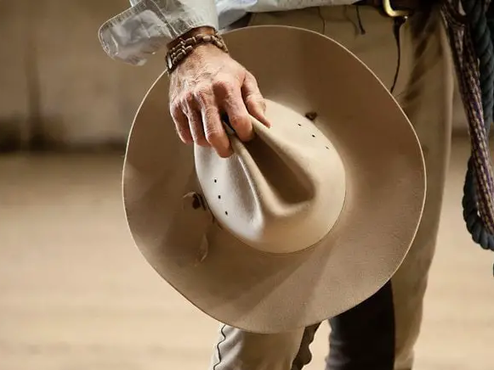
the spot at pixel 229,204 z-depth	1.3 m.
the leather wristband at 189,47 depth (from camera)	1.2 m.
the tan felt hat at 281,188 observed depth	1.2 m.
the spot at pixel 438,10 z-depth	1.4 m.
